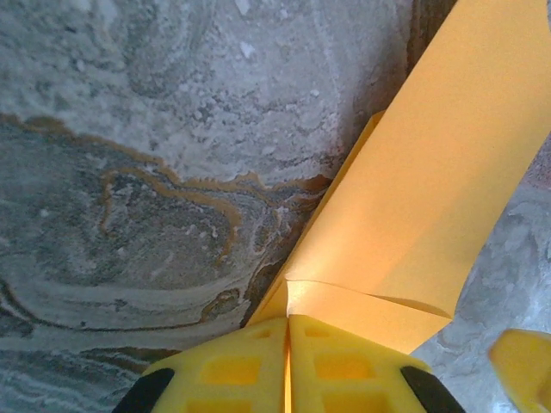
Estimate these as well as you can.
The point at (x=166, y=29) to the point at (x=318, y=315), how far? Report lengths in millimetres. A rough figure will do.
79mm
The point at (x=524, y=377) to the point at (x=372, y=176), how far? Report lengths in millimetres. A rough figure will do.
109mm
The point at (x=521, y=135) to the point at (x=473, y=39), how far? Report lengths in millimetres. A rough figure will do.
56mm
